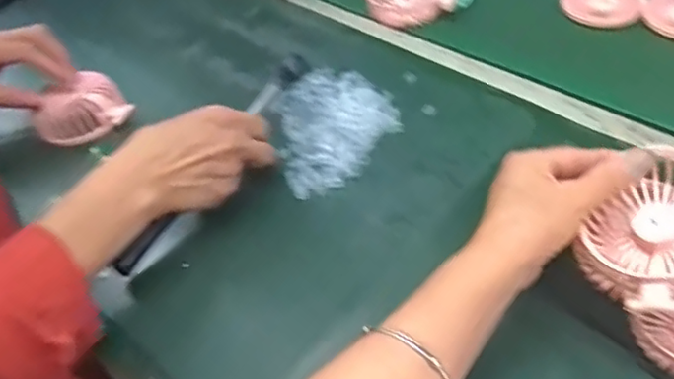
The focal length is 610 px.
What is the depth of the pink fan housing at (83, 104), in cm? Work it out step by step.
Opposite edges: (38, 135), (118, 87)
Actual span ~ 9.7 cm
Span in pixels = sqrt((118 - 38)**2 + (135 - 87)**2) = 93 px
Depth = focal length * actual span / span in pixels = 610 * 9.7 / 93 = 63.6 cm
